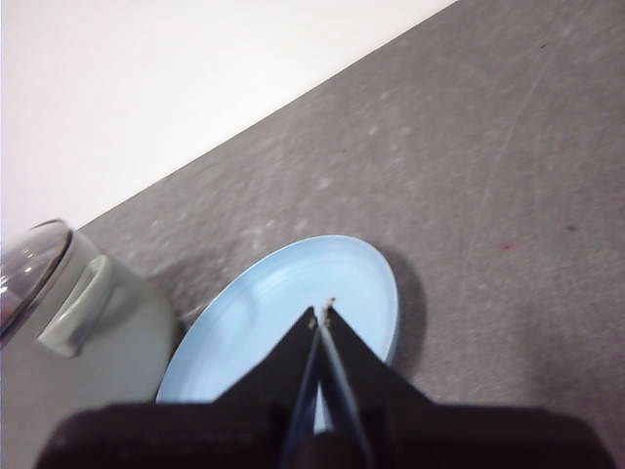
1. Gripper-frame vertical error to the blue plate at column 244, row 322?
Down 134 millimetres
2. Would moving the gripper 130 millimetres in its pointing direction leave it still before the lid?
Yes
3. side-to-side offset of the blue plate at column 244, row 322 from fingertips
Left 64 millimetres
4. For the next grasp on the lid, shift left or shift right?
Left
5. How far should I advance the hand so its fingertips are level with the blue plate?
Roughly 205 millimetres
